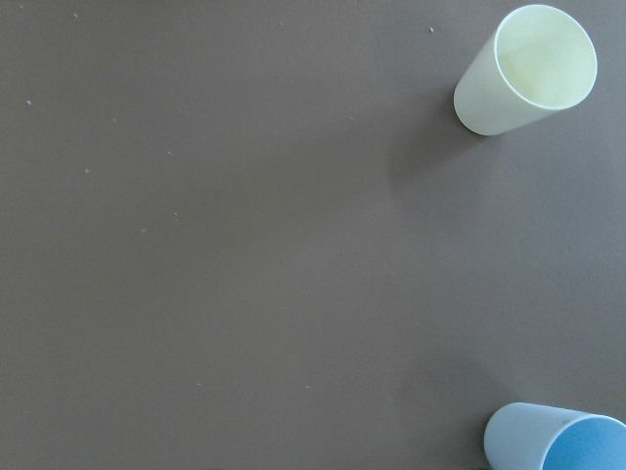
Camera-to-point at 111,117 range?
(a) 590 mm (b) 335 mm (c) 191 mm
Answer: (b) 335 mm
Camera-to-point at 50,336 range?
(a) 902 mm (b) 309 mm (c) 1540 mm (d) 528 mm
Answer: (b) 309 mm
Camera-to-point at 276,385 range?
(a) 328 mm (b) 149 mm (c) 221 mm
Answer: (a) 328 mm
